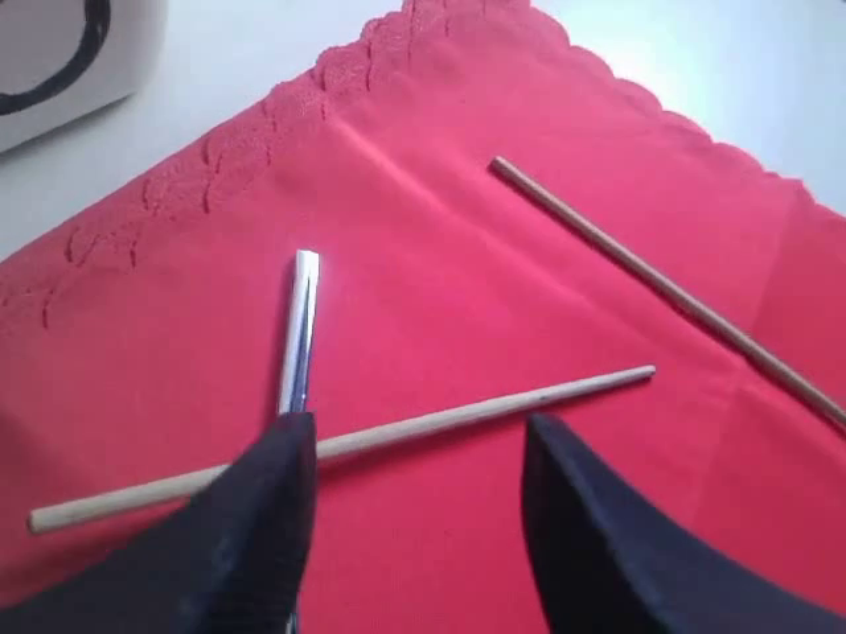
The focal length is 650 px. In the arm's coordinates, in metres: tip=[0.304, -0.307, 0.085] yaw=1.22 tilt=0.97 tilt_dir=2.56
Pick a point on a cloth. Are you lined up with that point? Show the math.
Cloth: at (142, 313)
Spot straight below the gripper: (319, 567)
Gap right in the image ≈ -0.069 m
Gap up in the image ≈ 0.079 m
Image right, in the arm's axes = (cos(yaw), sin(yaw)) = (cos(1.22), sin(1.22)) = (0.344, 0.939)
Image up, in the arm's axes = (-sin(yaw), cos(yaw)) = (-0.939, 0.344)
Move = gap right · image right + gap up · image up = -0.069 · (0.344, 0.939) + 0.079 · (-0.939, 0.344) = (-0.098, -0.038) m
Target = tip + move = (0.304, -0.307) + (-0.098, -0.038) = (0.206, -0.345) m
Distance to move = √((-0.098)² + (-0.038)²) = 0.105 m
Lined up (within 0.02 m)? 0.105 ≥ 0.02, so no
